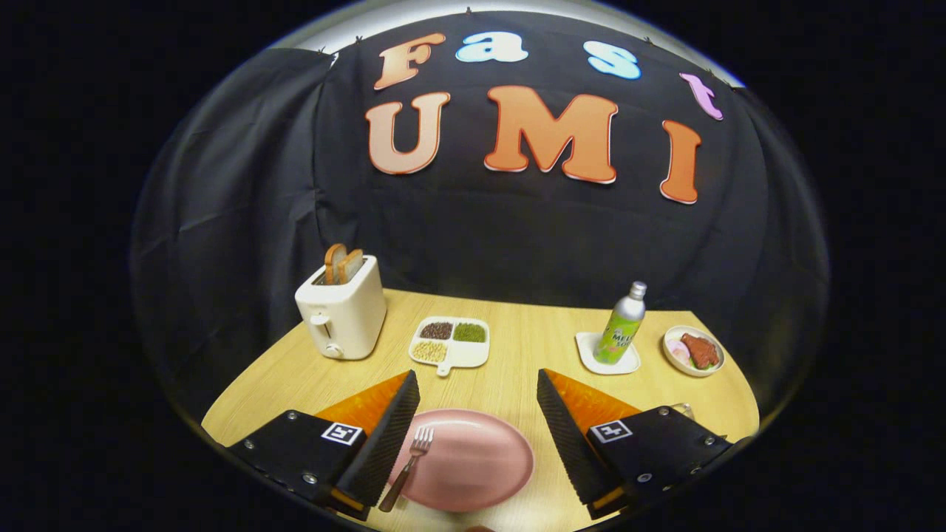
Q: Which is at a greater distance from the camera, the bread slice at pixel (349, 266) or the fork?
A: The bread slice.
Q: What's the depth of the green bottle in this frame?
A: 353 millimeters.
